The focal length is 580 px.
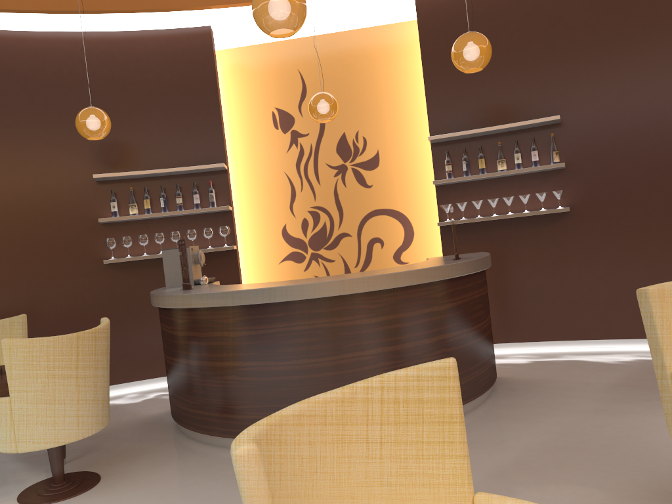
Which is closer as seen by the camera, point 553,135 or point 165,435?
point 165,435

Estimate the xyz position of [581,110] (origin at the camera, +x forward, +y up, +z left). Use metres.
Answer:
(5.58, 1.36, -2.36)

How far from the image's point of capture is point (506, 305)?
596 cm

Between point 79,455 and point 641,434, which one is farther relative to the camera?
point 79,455

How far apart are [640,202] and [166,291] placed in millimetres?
4311

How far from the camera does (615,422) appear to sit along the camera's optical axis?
3712mm

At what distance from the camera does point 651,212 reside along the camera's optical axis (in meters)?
5.37

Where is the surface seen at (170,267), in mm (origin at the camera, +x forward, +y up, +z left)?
(5016, -133, 1422)

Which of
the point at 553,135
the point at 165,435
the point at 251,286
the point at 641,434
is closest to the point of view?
the point at 641,434

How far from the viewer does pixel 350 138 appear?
22.7ft

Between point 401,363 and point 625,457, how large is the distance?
139cm

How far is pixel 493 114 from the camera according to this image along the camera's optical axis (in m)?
5.89

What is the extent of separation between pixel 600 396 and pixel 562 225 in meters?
1.99

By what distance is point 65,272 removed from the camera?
5964 millimetres

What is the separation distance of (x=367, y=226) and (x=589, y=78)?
9.24ft

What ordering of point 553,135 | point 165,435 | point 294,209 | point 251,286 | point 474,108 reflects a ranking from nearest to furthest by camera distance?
point 251,286
point 165,435
point 553,135
point 474,108
point 294,209

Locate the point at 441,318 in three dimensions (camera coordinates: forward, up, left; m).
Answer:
(4.03, -0.46, -0.73)

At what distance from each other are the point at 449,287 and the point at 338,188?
10.3 feet

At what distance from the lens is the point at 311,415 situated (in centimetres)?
137

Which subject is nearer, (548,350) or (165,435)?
(165,435)

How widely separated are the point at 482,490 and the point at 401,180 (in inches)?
174

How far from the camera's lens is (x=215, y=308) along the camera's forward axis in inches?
156

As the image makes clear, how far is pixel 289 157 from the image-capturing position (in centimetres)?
702
